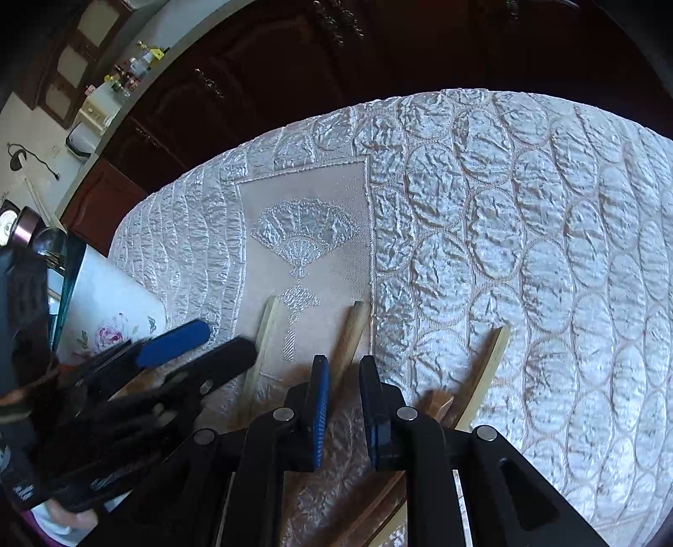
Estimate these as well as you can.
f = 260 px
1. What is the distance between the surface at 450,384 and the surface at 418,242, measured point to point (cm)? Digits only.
7.1
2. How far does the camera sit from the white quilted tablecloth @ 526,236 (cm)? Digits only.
9.9
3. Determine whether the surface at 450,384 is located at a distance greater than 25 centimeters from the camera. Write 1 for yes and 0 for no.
0
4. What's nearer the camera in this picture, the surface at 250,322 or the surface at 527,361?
surface at 527,361
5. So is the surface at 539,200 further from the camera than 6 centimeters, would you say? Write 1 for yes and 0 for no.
1
